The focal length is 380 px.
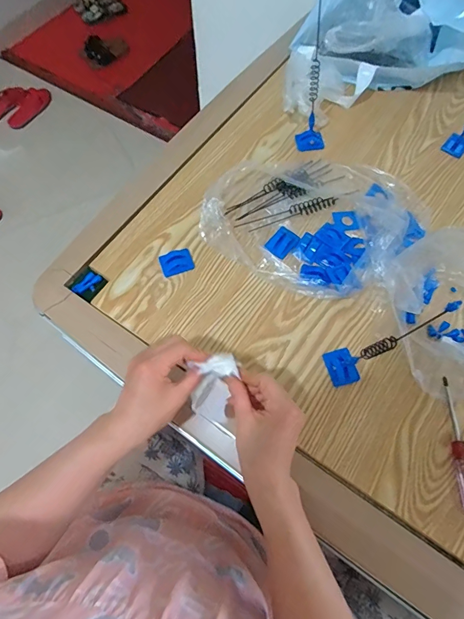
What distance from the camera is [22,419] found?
4.444 feet

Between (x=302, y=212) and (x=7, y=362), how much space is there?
1268mm

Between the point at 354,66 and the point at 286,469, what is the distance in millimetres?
661

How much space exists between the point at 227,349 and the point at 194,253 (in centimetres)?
14.9

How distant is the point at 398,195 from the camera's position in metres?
0.59

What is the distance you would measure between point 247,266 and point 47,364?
112.3cm

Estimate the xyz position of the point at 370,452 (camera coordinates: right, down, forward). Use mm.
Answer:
(160, 166, 445)

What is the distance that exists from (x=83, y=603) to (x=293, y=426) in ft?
0.70

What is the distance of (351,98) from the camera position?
0.67m

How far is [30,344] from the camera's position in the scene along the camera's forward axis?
1393mm

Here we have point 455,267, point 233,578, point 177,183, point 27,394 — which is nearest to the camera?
point 233,578

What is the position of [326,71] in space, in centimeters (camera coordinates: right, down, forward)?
(16.2, -40.6, 65.9)

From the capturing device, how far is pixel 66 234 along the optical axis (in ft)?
6.07

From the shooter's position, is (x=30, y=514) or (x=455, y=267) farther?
(x=455, y=267)

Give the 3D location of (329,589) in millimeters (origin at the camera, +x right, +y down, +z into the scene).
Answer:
(89, 253, 349)

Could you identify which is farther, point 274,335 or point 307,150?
point 307,150

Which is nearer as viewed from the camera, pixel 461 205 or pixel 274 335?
pixel 274 335

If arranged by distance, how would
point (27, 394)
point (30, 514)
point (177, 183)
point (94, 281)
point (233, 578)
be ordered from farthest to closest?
point (27, 394), point (177, 183), point (94, 281), point (233, 578), point (30, 514)

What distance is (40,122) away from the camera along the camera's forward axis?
6.224ft

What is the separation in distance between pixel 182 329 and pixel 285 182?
0.908 feet

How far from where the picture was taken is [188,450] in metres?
0.63

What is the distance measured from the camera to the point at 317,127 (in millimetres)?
651

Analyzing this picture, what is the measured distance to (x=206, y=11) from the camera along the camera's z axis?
1190 mm
